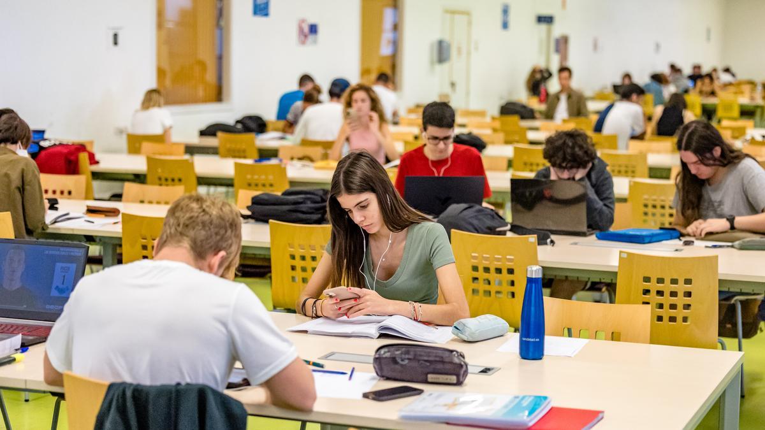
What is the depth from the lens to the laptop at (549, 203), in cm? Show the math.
Opposite edges: (511, 207), (586, 207)
Physical size across the line of sight ~ 34.2 cm
Apparent size = 586 - 511 = 75 px
Focal length ~ 1040 px
Depth = focal length * physical size / apparent size = 1040 * 34.2 / 75 = 474.2 cm
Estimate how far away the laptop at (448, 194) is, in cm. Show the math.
Opposite edges: (403, 197), (484, 197)
Physical size across the line of sight ~ 36.0 cm
Apparent size = 484 - 403 = 81 px
Depth = focal length * physical size / apparent size = 1040 * 36.0 / 81 = 462.2 cm
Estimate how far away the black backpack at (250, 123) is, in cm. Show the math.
Opposite edges: (235, 121), (267, 126)
Physical size across the line of sight ~ 33.9 cm
Apparent size = sqrt((267 - 235)**2 + (126 - 121)**2) = 32 px
Depth = focal length * physical size / apparent size = 1040 * 33.9 / 32 = 1101.8 cm
